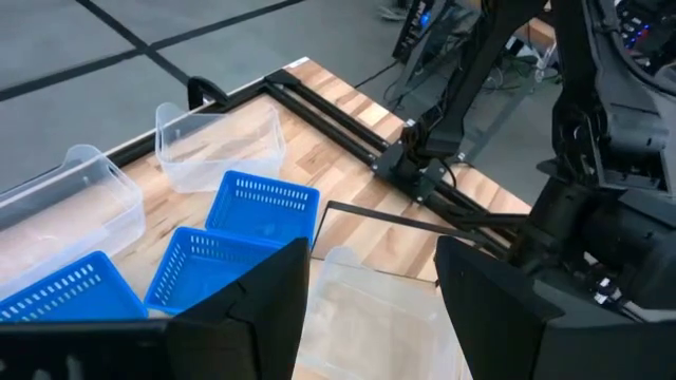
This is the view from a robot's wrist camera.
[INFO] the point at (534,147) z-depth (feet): 7.7
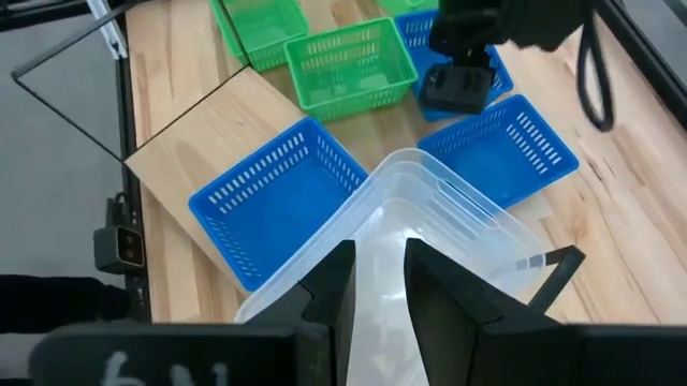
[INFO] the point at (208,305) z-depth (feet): 1.3
